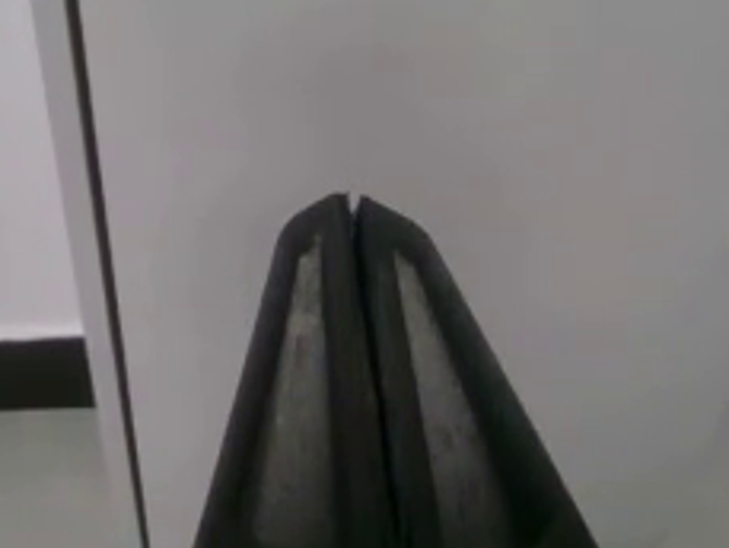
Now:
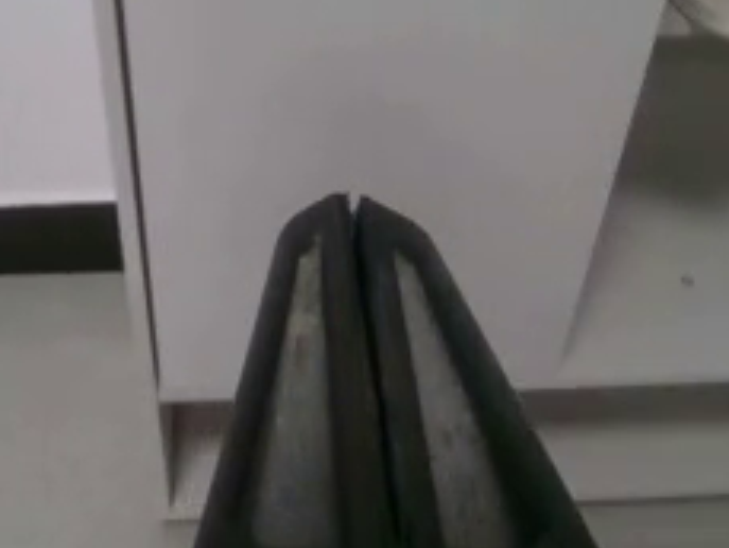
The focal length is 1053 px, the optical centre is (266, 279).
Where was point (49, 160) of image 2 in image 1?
[26, 293]
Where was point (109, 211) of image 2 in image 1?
[97, 346]
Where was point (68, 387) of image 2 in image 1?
out of view
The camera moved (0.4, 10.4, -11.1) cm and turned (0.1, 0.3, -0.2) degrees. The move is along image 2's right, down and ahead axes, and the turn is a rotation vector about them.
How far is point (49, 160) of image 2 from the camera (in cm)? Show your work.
Same point in image 1: (26, 293)
Lens distortion: small
Corrected for the turn = (26, 293) rotated by (-0.1, -0.3, 0.2) degrees = (20, 294)
Disparity in y = 294 - 160 = 134 px
Pixels from centre = 294 - 279 = 15 px
Depth = (focal length × move down - pixels from centre × move ahead) / disparity = (1053 × 10.4 - 15 × (-11.1)) / 134 = (10951.2 - (-166.5)) / 134 = 11117.7 / 134 = 83.0 cm
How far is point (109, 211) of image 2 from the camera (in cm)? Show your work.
Same point in image 1: (97, 346)
Lens distortion: small
Corrected for the turn = (97, 346) rotated by (-0.1, -0.3, 0.2) degrees = (91, 347)
Disparity in y = 347 - 211 = 136 px
Pixels from centre = 347 - 279 = 68 px
Depth = (focal length × move down - pixels from centre × move ahead) / disparity = (1053 × 10.4 - 68 × (-11.1)) / 136 = (10951.2 - (-754.8)) / 136 = 11706 / 136 = 86.1 cm
